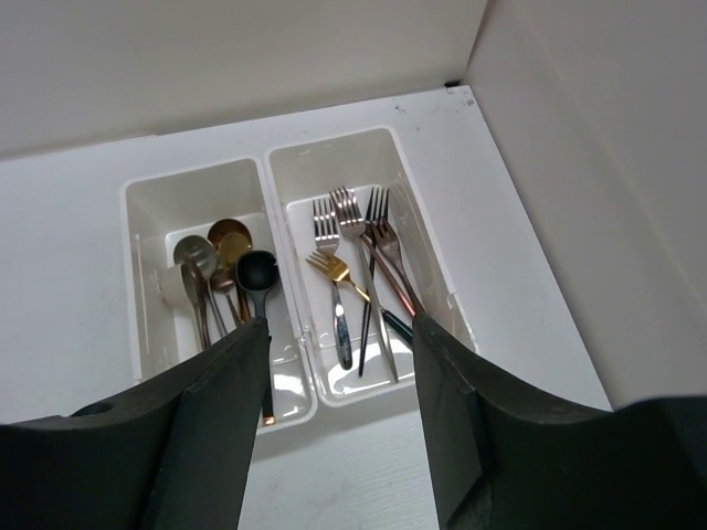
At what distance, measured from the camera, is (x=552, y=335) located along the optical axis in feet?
1.547

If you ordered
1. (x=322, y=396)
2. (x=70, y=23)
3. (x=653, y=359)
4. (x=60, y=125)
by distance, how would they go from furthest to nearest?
(x=60, y=125)
(x=70, y=23)
(x=653, y=359)
(x=322, y=396)

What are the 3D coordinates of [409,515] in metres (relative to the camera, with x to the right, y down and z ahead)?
(0.049, 0.228, 0.400)

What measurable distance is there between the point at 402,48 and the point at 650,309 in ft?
1.356

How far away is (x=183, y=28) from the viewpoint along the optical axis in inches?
17.87

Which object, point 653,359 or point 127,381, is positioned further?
point 127,381

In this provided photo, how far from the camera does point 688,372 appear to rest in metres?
0.354

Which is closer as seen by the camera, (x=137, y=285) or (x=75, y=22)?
(x=137, y=285)

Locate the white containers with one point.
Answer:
[276, 177]

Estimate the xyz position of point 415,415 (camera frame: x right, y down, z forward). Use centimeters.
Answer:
(6.0, 14.7, 43.5)

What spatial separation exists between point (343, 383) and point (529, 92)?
1.246ft

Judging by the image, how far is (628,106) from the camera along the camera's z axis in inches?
14.08

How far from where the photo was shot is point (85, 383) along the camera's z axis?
440 mm

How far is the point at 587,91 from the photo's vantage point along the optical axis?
1.307 ft

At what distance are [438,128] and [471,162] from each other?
0.067 meters

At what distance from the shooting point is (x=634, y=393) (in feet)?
1.374

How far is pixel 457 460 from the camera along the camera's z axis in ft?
0.266

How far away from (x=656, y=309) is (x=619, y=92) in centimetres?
18.8
